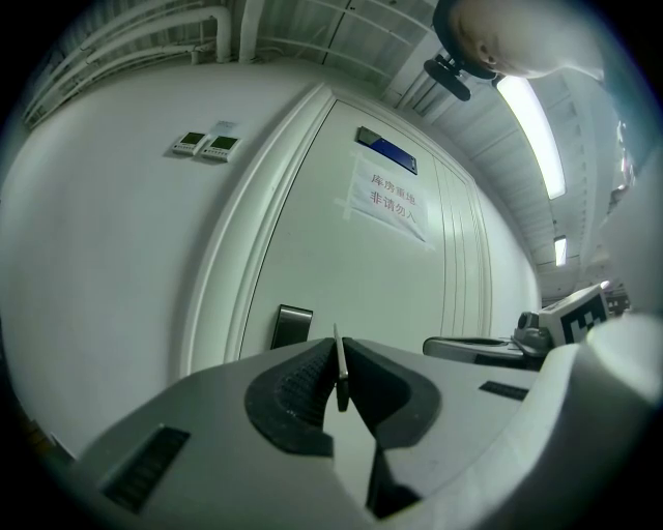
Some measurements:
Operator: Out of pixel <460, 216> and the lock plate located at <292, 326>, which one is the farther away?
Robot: Pixel <460, 216>
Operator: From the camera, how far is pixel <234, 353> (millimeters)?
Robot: Around 249 millimeters
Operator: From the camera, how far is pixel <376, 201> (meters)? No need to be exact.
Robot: Around 0.44 meters
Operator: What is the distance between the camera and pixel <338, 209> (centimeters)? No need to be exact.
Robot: Around 39 centimeters
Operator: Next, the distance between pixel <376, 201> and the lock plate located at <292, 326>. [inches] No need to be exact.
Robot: Around 16 inches
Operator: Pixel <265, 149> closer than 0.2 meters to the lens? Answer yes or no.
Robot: No
